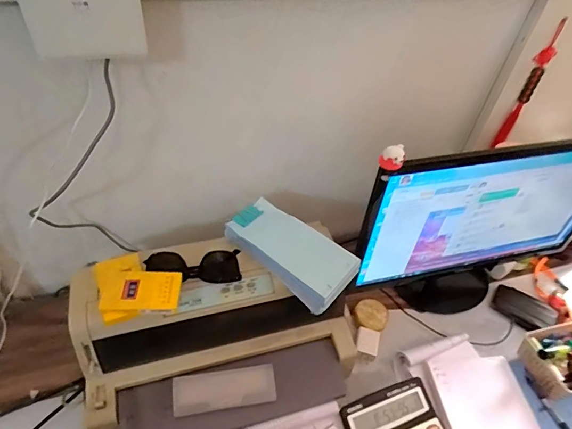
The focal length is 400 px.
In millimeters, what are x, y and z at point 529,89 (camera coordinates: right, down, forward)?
(474, -243, 774)

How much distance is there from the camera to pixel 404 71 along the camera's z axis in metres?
0.740

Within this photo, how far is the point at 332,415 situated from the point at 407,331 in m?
0.259

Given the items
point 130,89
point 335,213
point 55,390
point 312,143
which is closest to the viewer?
point 130,89

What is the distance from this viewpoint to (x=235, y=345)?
0.644m

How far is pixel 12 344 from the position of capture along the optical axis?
729mm

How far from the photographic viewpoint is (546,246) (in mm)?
850

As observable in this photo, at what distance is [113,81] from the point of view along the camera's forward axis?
509 millimetres

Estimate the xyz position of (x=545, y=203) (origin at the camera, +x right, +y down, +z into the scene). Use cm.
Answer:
(47.7, -2.0, 72.9)

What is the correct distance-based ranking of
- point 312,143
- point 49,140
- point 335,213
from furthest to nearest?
1. point 335,213
2. point 312,143
3. point 49,140

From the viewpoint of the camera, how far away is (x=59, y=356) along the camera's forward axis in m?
0.708

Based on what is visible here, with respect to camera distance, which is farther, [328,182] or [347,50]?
[328,182]

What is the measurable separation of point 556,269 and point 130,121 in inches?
37.61

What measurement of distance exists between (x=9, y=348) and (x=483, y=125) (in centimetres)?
101.6

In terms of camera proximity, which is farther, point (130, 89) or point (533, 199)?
point (533, 199)

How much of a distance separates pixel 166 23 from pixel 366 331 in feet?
2.013

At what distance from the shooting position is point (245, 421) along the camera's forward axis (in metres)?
0.595

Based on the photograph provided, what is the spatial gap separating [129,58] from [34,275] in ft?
1.691

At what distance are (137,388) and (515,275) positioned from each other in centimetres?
82.0

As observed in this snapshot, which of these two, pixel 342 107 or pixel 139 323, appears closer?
pixel 139 323

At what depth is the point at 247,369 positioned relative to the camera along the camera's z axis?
617 mm

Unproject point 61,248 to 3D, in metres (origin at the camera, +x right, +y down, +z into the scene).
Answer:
(-0.435, 0.066, 0.770)

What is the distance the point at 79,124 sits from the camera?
1.693 feet
